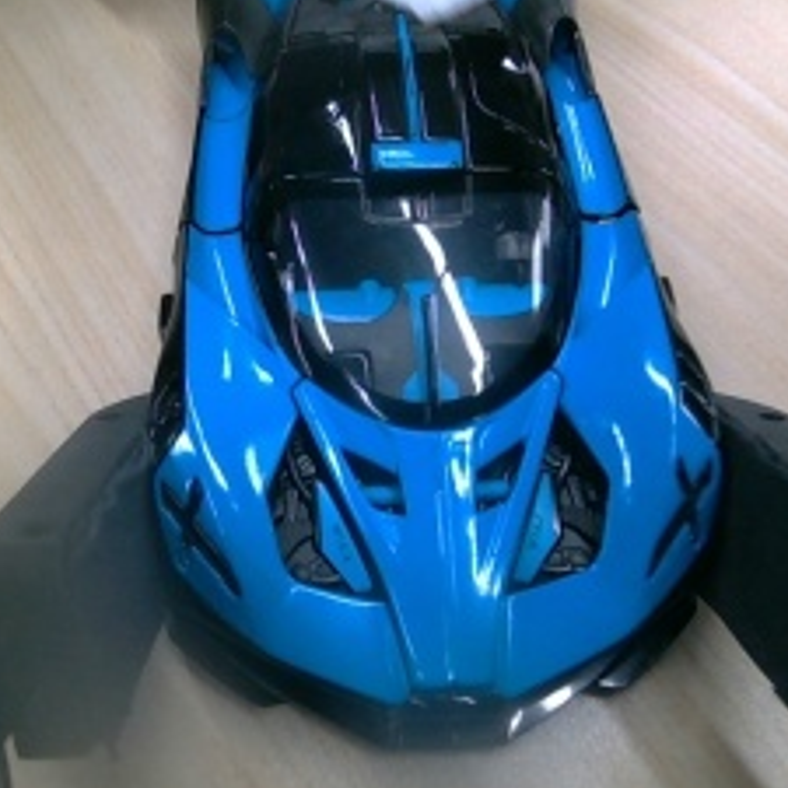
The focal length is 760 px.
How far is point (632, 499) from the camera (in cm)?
7.8
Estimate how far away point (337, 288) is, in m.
0.09
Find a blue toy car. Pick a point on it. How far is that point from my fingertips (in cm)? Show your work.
Where the fingertips would meet: at (422, 456), depth ≈ 11.2 cm
Blue toy car: at (432, 418), depth ≈ 8.4 cm
Forward = object depth − fingertip depth = 8.4 − 11.2 = -2.8 cm
Right of the fingertips ≈ -0.1 cm
Down from the fingertips ≈ -0.6 cm
Straight-line distance = √(forward² + right² + down²) = √((-2.8)² + (-0.1)² + (-0.6)²) = 2.9 cm
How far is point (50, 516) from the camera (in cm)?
6.8
